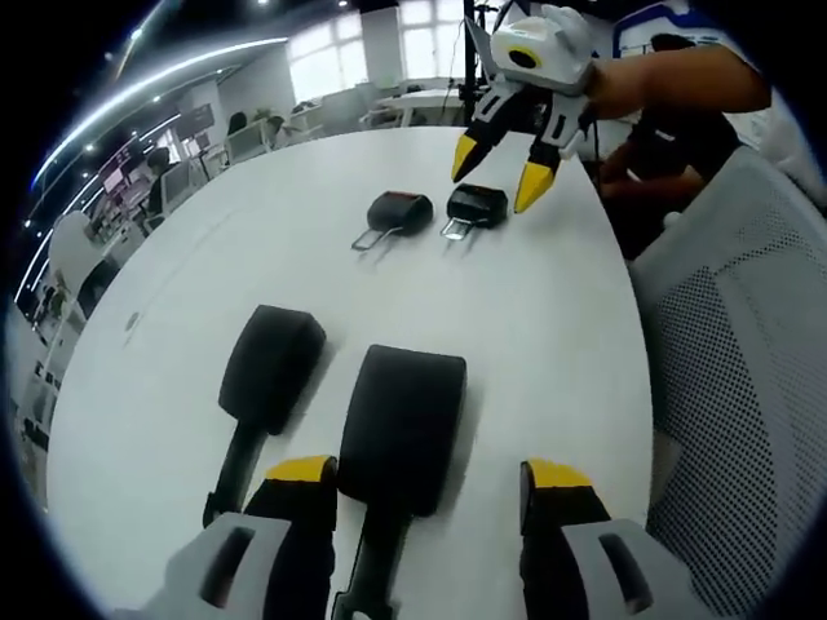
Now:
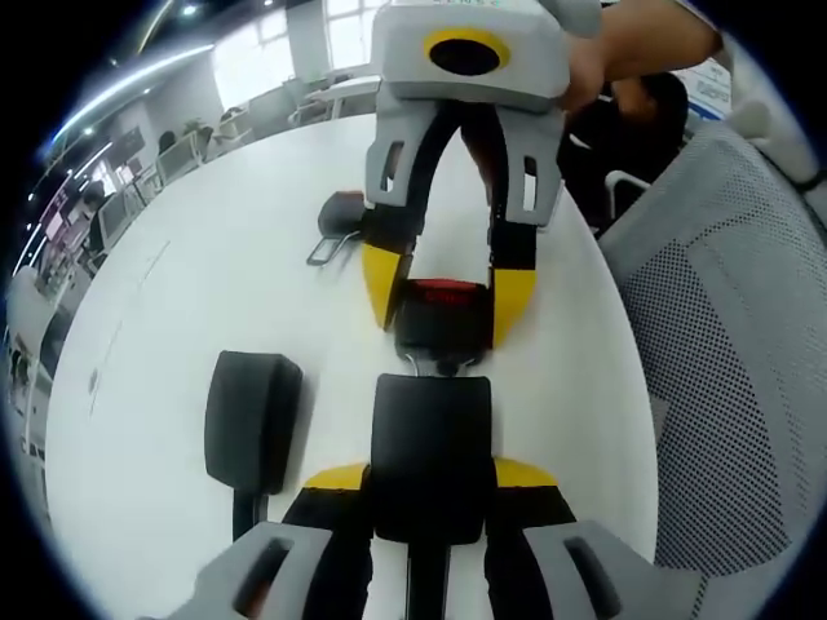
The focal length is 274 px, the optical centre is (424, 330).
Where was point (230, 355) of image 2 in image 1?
[265, 309]
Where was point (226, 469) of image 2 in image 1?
[236, 403]
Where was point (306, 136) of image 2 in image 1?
[374, 139]
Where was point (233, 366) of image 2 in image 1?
[265, 317]
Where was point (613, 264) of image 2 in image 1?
[641, 288]
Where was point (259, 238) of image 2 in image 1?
[313, 222]
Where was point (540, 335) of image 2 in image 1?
[554, 341]
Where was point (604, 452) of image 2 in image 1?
[597, 468]
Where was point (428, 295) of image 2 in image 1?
moved
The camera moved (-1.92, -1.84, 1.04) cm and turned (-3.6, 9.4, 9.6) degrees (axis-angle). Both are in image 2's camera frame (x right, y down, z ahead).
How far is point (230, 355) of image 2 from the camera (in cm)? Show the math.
Match in image 1: (265, 309)
Lens distortion: too large to triangulate
Depth by eye: about 13.0 cm
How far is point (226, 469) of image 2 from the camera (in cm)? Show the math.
Match in image 1: (236, 403)
Lens distortion: too large to triangulate
Depth by eye: about 10.2 cm
